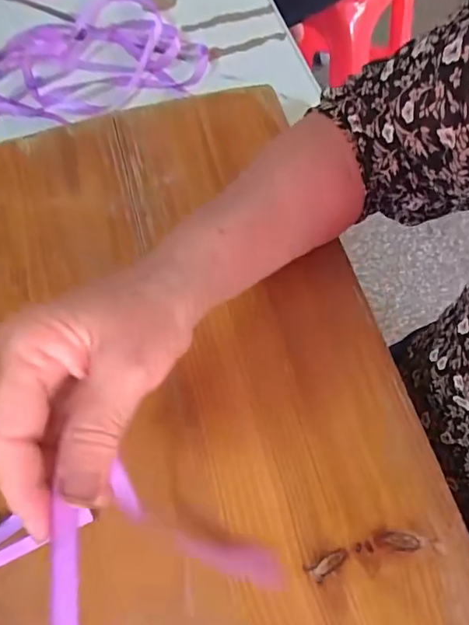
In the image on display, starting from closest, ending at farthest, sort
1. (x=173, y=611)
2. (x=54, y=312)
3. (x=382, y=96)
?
(x=54, y=312) < (x=173, y=611) < (x=382, y=96)

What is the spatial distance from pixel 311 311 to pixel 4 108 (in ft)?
1.31

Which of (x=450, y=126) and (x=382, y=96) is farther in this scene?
(x=382, y=96)

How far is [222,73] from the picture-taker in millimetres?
542

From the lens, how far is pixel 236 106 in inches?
17.74

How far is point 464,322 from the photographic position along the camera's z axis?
0.28m

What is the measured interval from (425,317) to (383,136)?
0.94m

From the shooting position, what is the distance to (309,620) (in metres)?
0.24

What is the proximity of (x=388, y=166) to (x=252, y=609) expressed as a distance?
28.8 cm

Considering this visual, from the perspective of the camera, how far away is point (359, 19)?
1.11 m

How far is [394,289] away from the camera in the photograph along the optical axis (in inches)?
47.53

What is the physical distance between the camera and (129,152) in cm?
43.1

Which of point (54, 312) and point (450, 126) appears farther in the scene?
point (450, 126)

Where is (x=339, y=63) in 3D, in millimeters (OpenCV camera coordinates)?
(288, -633, 1310)

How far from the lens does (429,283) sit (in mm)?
1198

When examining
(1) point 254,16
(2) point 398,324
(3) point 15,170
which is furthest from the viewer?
(2) point 398,324

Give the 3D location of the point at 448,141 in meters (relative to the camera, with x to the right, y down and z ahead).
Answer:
(0.126, -0.096, 0.276)

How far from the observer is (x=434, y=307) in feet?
3.83

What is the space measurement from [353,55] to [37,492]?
1373 millimetres

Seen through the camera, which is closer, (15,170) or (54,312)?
(54,312)

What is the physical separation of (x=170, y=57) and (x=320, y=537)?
1.658 feet

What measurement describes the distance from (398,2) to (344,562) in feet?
4.17

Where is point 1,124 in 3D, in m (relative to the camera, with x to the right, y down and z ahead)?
(-0.224, -0.178, 0.535)
